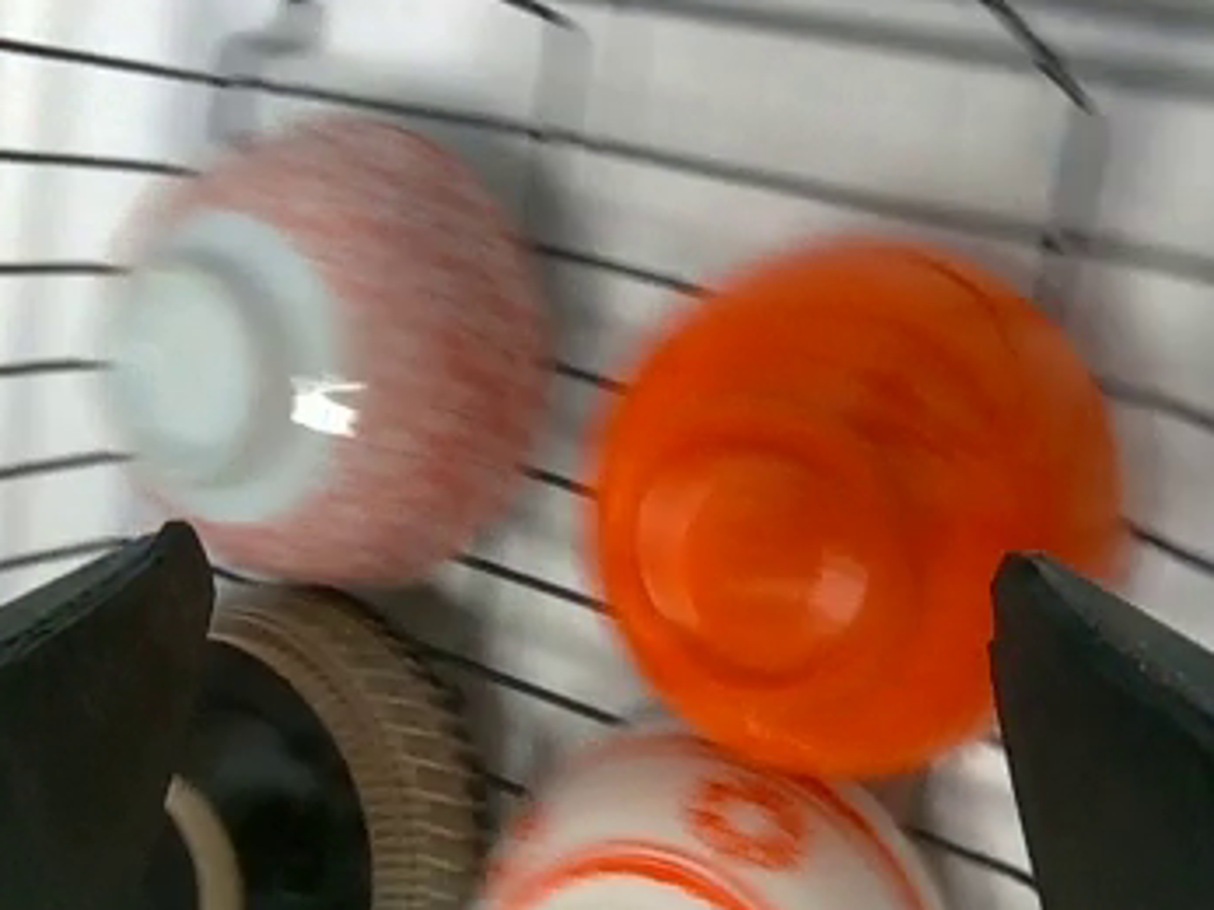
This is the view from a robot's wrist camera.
(1) Relative to the glossy orange bowl located at [858, 425], which way is the red-and-white patterned bowl located at [323, 376] in the photo: right or left?
Solution: Left.
(2) Is the red-and-white patterned bowl located at [323, 376] narrow enough for a 20 cm grip?
Solution: Yes.
